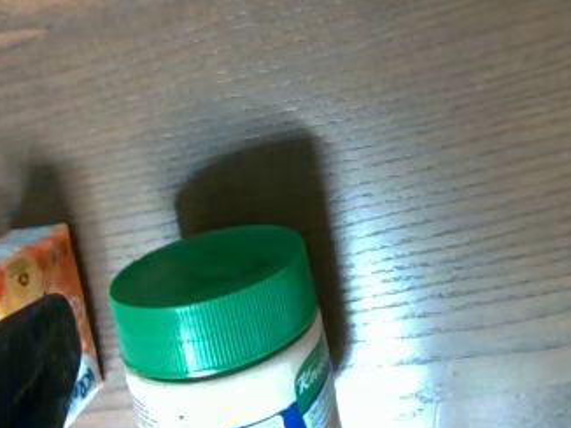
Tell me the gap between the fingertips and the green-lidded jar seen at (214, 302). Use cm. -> 7.5 centimetres
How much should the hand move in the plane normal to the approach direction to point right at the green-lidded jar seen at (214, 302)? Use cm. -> 3.9 centimetres to the left and 3.8 centimetres down
